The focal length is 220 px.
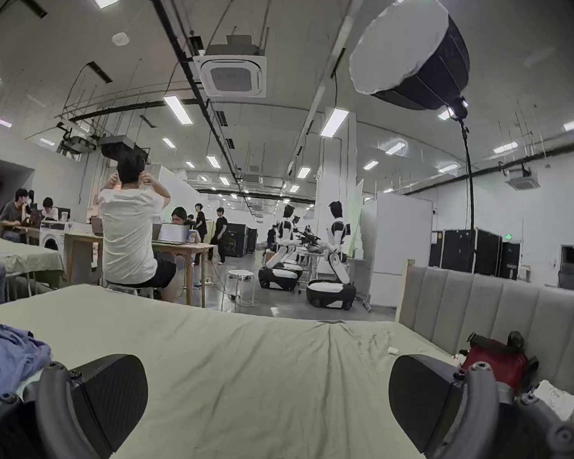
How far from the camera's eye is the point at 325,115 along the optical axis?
622.7 cm

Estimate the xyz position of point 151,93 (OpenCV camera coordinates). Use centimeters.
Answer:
(-385.6, -414.9, 482.6)

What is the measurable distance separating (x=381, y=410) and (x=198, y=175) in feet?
29.362

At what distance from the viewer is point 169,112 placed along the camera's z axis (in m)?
6.008

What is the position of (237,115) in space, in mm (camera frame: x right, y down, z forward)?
(-1595, -3871, 6614)

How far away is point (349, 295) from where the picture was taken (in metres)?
2.889

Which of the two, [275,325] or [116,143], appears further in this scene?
[116,143]

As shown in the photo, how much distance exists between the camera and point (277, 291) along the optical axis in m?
3.690

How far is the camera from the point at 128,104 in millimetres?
5077

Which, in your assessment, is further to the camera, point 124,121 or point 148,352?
point 124,121

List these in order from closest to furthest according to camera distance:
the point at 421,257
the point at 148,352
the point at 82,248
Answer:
1. the point at 148,352
2. the point at 82,248
3. the point at 421,257

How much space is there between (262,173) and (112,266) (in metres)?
7.912

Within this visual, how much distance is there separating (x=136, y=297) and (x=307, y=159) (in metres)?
7.320

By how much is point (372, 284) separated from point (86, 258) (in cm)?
402.6

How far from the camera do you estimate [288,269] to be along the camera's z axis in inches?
162.85

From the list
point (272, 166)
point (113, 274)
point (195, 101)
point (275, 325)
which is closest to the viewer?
point (275, 325)

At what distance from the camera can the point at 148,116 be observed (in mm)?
6109

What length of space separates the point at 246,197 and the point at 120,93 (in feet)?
19.290

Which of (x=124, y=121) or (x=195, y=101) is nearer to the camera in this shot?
(x=195, y=101)

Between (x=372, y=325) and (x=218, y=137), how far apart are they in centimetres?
613.7

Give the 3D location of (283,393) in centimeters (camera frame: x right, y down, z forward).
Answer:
(-0.2, 42.4, 45.9)

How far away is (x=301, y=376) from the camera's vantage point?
550 millimetres

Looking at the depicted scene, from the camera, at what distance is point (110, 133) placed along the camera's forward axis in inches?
211.22
